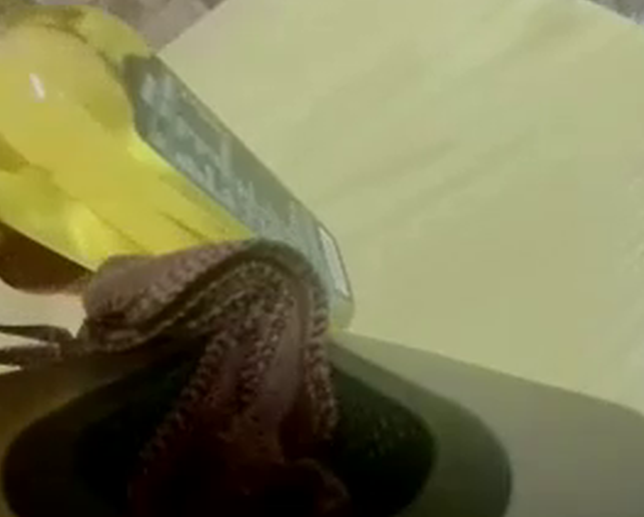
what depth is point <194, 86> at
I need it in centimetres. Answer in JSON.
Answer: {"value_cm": 31.1}
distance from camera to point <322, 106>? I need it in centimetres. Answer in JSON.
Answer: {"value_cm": 21.6}
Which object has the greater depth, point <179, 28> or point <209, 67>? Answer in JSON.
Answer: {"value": "point <179, 28>"}
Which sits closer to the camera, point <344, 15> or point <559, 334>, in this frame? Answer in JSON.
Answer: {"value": "point <559, 334>"}
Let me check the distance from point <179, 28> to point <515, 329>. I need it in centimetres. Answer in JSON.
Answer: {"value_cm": 48.6}
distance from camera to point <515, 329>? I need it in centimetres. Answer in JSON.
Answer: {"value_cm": 12.8}
